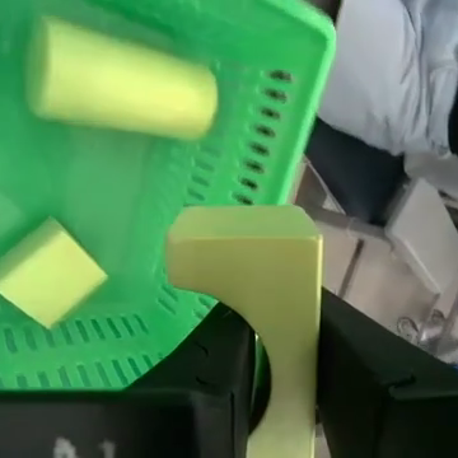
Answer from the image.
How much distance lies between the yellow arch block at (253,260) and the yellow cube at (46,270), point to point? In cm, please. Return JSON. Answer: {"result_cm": 10.4}
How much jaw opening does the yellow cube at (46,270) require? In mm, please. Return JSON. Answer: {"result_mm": 31}
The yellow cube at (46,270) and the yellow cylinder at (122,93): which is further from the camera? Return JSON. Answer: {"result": "yellow cube"}
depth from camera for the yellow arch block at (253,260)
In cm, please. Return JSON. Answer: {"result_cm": 8.1}
